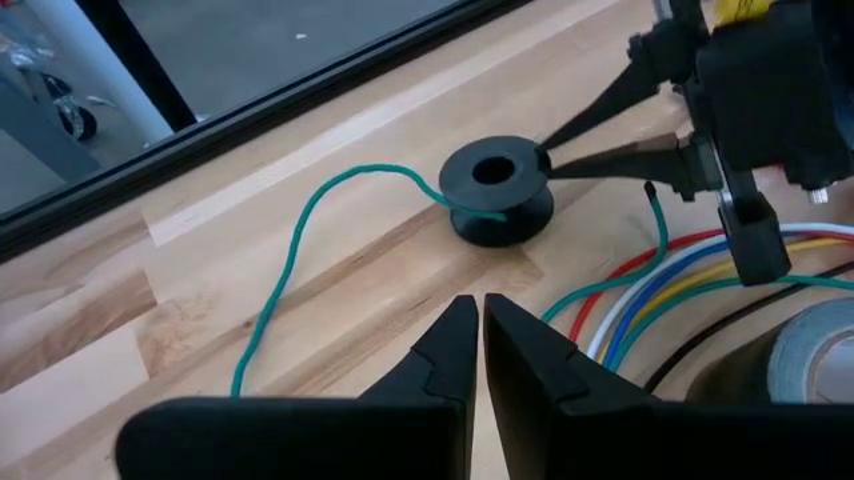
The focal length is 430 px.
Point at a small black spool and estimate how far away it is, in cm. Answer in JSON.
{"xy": [494, 178], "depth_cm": 27.3}
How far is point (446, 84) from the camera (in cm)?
36.5
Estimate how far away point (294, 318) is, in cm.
26.1
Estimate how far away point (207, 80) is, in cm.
167.2
